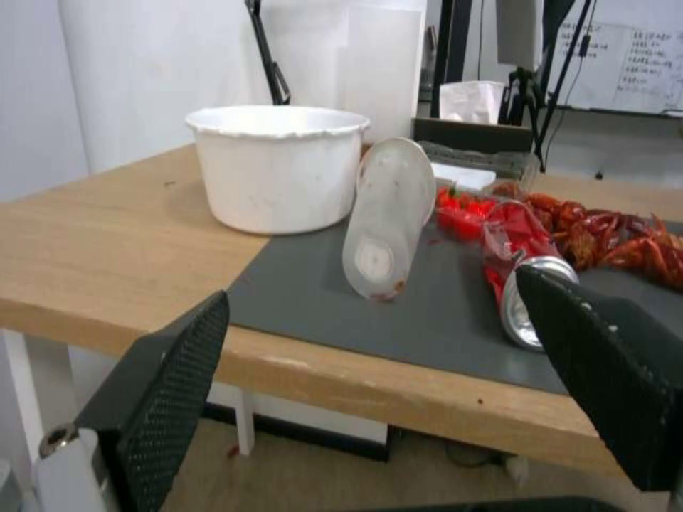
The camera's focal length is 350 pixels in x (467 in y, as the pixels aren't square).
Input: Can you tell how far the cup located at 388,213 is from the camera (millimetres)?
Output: 291 millimetres.
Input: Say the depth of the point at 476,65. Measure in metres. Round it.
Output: 2.36 metres.
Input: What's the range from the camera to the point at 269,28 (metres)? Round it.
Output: 0.80 metres.
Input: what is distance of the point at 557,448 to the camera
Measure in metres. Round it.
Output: 0.20 metres.
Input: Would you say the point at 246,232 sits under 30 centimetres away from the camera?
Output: No.
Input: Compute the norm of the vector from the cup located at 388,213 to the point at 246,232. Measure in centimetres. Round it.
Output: 19 centimetres.
